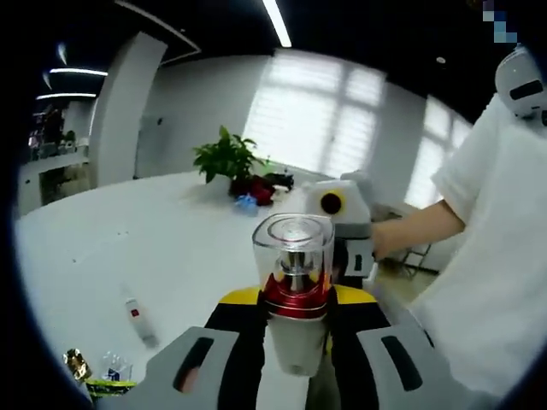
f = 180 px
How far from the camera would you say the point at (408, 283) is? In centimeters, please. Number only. 188.2
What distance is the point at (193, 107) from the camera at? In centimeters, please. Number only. 211.4
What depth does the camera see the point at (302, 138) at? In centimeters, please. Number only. 214.7
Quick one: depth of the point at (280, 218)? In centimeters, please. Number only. 10.5
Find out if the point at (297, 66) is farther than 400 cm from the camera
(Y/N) N
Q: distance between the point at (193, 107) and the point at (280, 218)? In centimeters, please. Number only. 294.4
